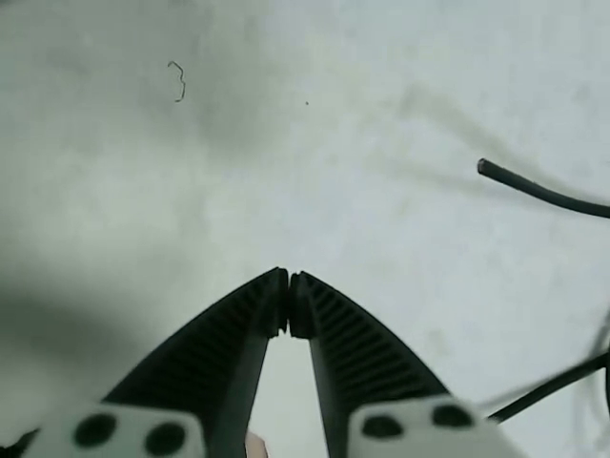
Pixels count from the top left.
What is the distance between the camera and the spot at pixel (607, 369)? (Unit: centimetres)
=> I'd say 20.2 centimetres.
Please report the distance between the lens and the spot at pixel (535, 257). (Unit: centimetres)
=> I'd say 18.6 centimetres.
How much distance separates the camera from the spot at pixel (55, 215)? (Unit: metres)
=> Looks like 0.176 metres.
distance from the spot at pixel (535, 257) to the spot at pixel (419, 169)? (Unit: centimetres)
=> It's about 6.5 centimetres.
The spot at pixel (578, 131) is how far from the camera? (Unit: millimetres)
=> Somewhere near 171 millimetres.
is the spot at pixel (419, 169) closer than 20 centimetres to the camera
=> Yes.
